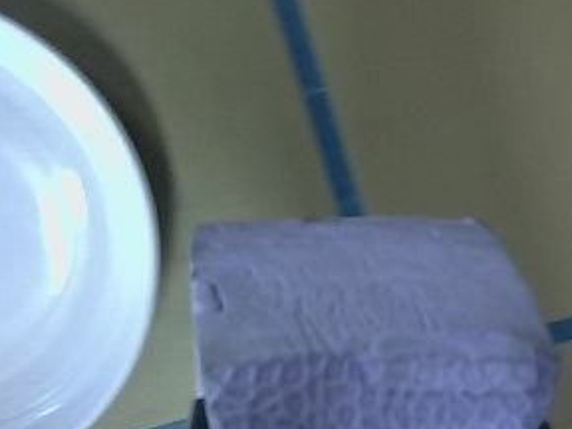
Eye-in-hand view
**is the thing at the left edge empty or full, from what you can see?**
the part in view looks empty.

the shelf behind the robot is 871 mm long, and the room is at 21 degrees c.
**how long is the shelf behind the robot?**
the shelf is 871 mm long.

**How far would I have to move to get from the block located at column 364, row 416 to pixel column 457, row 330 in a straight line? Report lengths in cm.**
1.9

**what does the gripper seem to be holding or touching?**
a pale purple, block-shaped thing

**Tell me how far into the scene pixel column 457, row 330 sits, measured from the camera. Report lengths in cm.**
14.4

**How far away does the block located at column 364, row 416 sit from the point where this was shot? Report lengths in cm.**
14.0

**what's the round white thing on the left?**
it's a shiny white plate or shallow bowl.

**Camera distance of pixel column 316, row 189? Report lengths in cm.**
36.5

